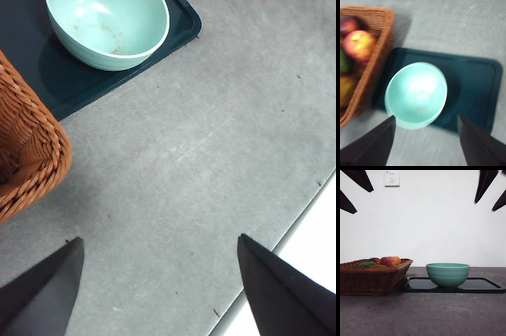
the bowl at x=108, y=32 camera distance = 14.1 inches.
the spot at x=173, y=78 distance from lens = 15.0 inches.
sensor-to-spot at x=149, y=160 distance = 13.2 inches.
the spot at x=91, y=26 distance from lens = 13.9 inches.
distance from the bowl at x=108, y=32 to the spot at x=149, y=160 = 6.1 inches.
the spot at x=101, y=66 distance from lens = 12.4 inches.
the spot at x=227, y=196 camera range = 14.1 inches.
